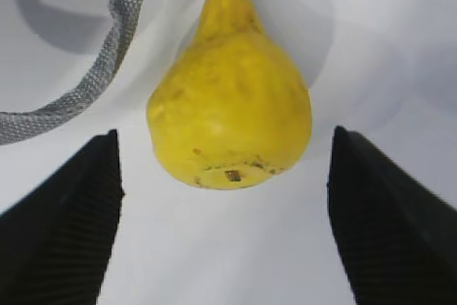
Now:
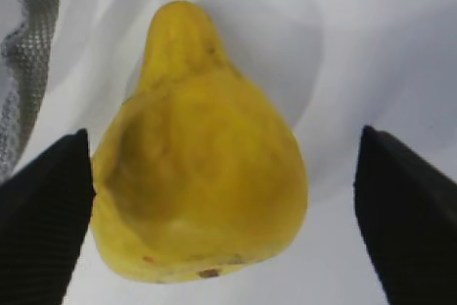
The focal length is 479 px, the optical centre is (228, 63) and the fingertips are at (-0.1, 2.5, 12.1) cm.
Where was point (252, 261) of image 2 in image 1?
[268, 168]
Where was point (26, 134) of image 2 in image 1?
[118, 63]
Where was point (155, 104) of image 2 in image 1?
[209, 50]
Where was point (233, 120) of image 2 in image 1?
[265, 62]
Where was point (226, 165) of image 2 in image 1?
[258, 90]
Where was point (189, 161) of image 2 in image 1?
[233, 84]
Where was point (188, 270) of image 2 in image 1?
[222, 166]
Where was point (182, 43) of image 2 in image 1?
[230, 12]
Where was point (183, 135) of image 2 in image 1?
[230, 67]
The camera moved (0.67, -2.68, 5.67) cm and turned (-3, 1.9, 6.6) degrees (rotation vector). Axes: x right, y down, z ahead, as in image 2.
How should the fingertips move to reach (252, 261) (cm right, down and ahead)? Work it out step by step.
Same point in image 1: (268, 168)
Lens distortion: small
Corrected for the turn = (268, 168) rotated by (3, -1.9, -6.6) degrees = (262, 138)
Disparity in y = 138 - 261 = -123 px
Pixels from centre = 138 - 63 = 75 px
Depth = (focal length * move down - pixels from centre * move ahead) / disparity = (479 * (-2.68) - 75 * 5.67) / (-123) = (-1283.72 - 425.25) / (-123) = -1708.97 / (-123) = 13.9 cm
Right of the camera = (x - centre x) * depth / focal length = (252 - 228) * 13.9 / 479 = 0.7 cm
Down from the camera = (y - centre y) * depth / focal length = (261 - 63) * 13.9 / 479 = 5.7 cm
Offset = (right, down, depth) - fingertips = (0.7, 5.7, 13.9) - (-0.1, 2.5, 12.1) = (0.8, 3.2, 1.8) cm
Between the fingers? no
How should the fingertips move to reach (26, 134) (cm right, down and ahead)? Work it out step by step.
Same point in image 1: (118, 63)
Lens distortion: small
Corrected for the turn = (118, 63) rotated by (3, -1.9, -6.6) degrees = (100, 52)
Disparity in y = 52 - 134 = -82 px
Pixels from centre = 52 - 63 = -11 px
Depth = (focal length * move down - pixels from centre * move ahead) / disparity = (479 * (-2.68) - (-11) * 5.67) / (-82) = (-1283.72 - (-62.37)) / (-82) = -1221.35 / (-82) = 14.9 cm
Right of the camera = (x - centre x) * depth / focal length = (26 - 228) * 14.9 / 479 = -6.3 cm
Down from the camera = (y - centre y) * depth / focal length = (134 - 63) * 14.9 / 479 = 2.2 cm
Offset = (right, down, depth) - fingertips = (-6.3, 2.2, 14.9) - (-0.1, 2.5, 12.1) = (-6.2, -0.3, 2.8) cm
Between the fingers? no
